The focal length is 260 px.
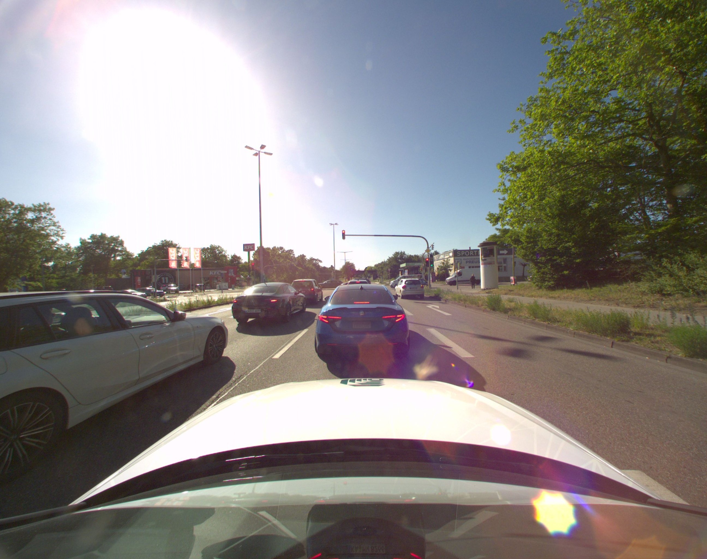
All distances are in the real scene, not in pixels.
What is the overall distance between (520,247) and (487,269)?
6447 millimetres

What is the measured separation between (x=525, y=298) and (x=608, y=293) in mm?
3380

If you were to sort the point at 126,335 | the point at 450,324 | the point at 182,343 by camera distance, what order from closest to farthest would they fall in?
the point at 126,335 < the point at 182,343 < the point at 450,324

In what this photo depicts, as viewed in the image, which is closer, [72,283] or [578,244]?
[578,244]

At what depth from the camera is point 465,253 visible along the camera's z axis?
54.7 m

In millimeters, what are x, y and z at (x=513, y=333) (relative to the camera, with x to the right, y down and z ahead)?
(4217, 1500, 7195)

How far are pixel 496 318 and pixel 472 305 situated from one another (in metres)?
3.40

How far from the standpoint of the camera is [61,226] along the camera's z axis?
22413 millimetres

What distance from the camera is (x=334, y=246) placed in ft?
203

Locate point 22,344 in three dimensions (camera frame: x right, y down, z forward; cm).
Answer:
(-294, 57, 231)

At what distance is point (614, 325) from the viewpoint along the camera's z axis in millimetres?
6182

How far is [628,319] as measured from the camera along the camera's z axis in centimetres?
678

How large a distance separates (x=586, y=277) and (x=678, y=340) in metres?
11.5

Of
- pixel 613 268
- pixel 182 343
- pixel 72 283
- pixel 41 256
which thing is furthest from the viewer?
pixel 72 283

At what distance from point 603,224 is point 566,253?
78.5 inches

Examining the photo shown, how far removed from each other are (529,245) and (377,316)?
14941 mm

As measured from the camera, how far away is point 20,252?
65.4ft

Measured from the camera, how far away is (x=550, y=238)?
1424cm

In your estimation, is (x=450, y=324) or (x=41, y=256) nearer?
(x=450, y=324)

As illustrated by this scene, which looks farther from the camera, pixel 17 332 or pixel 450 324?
pixel 450 324

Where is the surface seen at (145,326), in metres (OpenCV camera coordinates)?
(-2.79, 0.62, 3.47)

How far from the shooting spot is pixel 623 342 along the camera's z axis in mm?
5575

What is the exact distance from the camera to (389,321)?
4.72m
